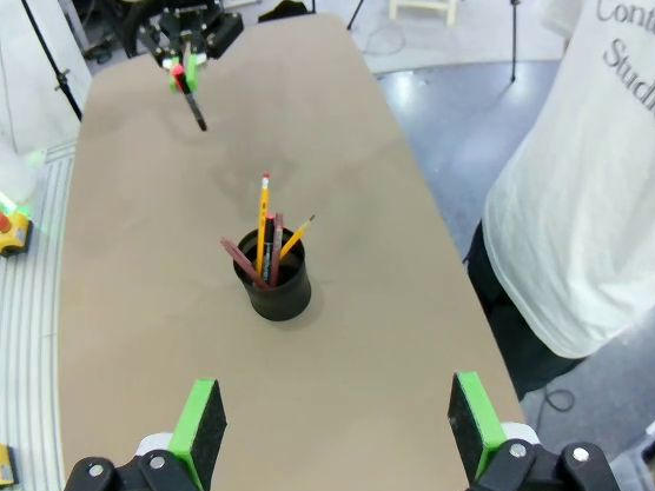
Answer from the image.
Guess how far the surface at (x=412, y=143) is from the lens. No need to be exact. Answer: Depth: 197 centimeters.
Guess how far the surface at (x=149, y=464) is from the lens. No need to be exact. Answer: Depth: 9 centimeters.
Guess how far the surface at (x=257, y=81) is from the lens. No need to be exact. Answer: Depth: 79 centimeters.
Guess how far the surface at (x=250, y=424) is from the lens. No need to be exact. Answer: Depth: 48 centimeters.
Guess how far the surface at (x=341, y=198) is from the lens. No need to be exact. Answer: Depth: 64 centimeters.
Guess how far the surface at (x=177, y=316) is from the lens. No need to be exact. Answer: Depth: 55 centimeters.
